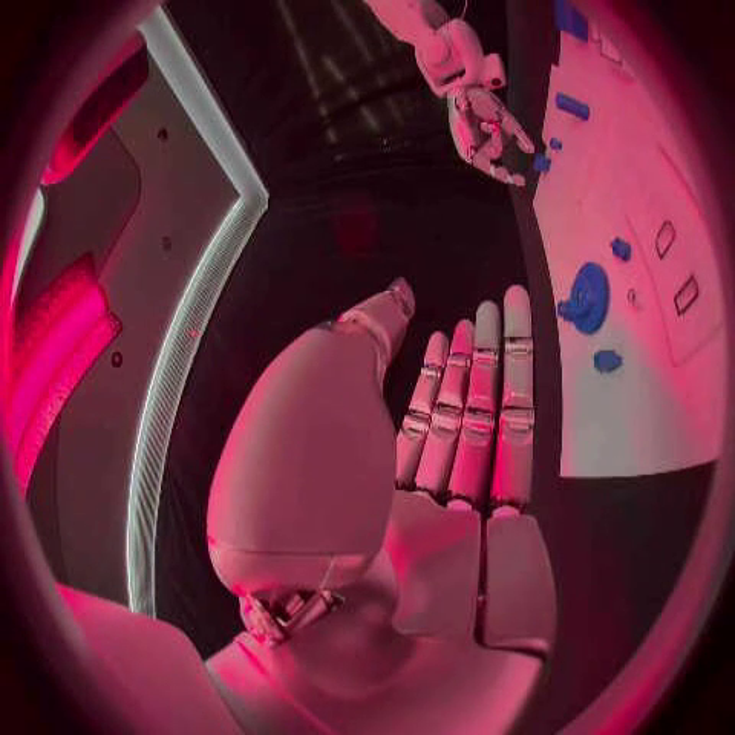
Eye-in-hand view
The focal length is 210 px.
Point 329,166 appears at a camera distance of 120.2cm.
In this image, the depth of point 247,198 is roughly 151.0cm.
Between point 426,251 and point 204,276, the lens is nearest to point 426,251.
